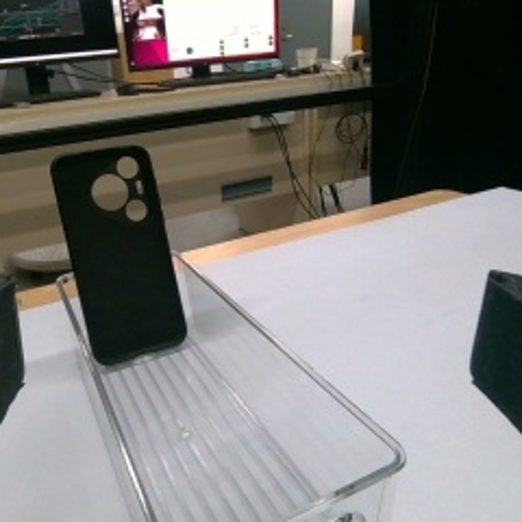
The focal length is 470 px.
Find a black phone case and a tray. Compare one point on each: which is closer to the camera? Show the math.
Black phone case: pixel (105, 188), depth ~ 38.0 cm
Tray: pixel (242, 442), depth ~ 28.9 cm
Compare the depths: 28.9 < 38.0
Closer: tray
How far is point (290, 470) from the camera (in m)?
0.267
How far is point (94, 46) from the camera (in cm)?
171.7
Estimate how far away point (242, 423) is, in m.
0.305
